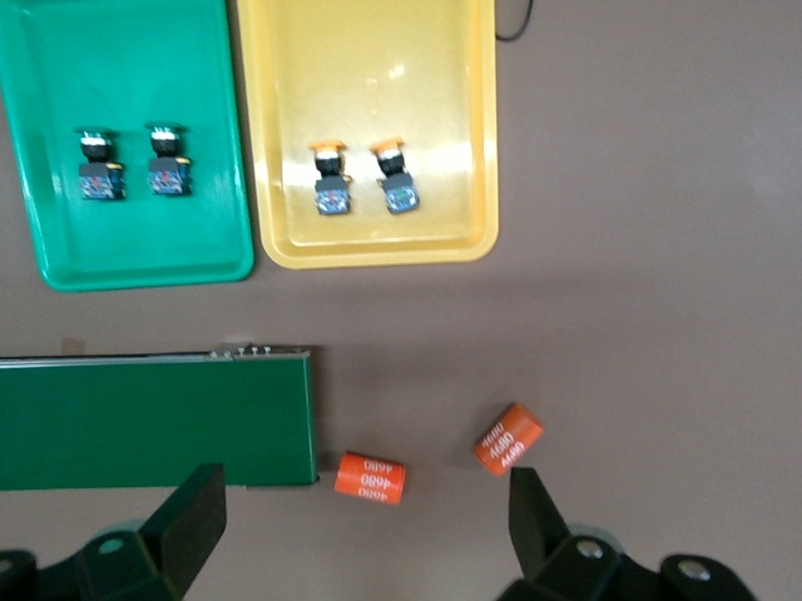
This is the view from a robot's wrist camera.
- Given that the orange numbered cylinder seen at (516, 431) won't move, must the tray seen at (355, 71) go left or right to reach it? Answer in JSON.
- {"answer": "right"}
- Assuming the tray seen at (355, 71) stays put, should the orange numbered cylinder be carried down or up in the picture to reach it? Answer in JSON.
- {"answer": "up"}
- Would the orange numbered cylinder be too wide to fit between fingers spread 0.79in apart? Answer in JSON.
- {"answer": true}
